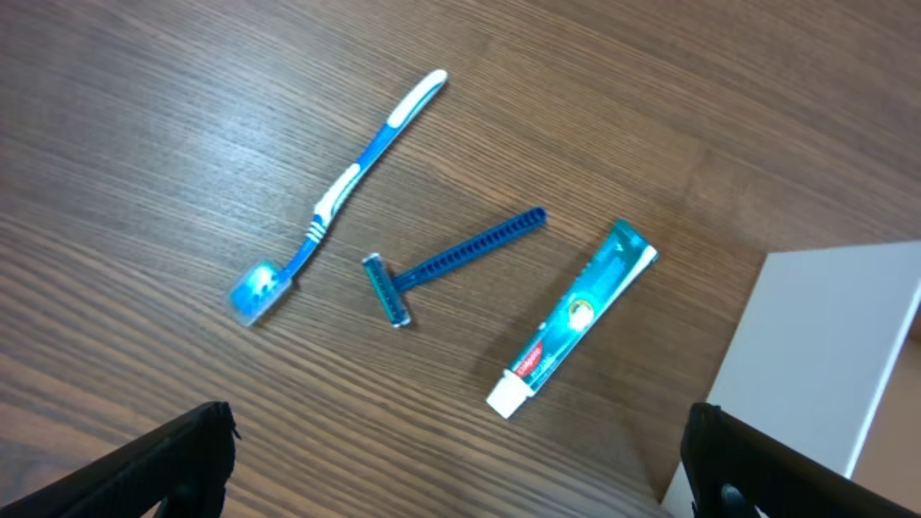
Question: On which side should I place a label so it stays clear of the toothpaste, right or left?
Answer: Left.

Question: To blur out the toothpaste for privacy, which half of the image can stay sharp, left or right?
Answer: Left.

